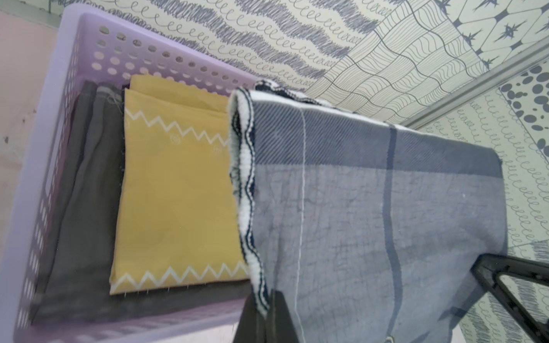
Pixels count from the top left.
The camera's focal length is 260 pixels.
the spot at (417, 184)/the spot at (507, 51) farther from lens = The spot at (507, 51).
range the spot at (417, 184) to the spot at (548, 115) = 23.7 in.
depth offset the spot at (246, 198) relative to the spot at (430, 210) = -3.7 in.
